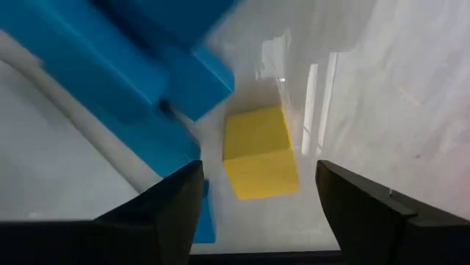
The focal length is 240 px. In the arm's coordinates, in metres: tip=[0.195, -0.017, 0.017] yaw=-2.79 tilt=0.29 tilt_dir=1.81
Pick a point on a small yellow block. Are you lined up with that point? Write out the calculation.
Small yellow block: at (261, 150)
Going straight down, the gripper lands at: (257, 173)
Gap right in the image: about 0.001 m
Gap up in the image: about 0.015 m
Image right, in the arm's axes = (cos(yaw), sin(yaw)) = (cos(-2.79), sin(-2.79)) = (-0.939, -0.344)
Image up, in the arm's axes = (-sin(yaw), cos(yaw)) = (0.344, -0.939)
Move = gap right * image right + gap up * image up = 0.001 * (-0.939, -0.344) + 0.015 * (0.344, -0.939) = (0.004, -0.014) m
Goal = tip + move = (0.195, -0.017) + (0.004, -0.014) = (0.199, -0.031) m
Length of the move = sqrt(0.004^2 + (-0.014)^2) = 0.015 m
Lined up (within 0.02 m)? 0.015 < 0.02, so yes
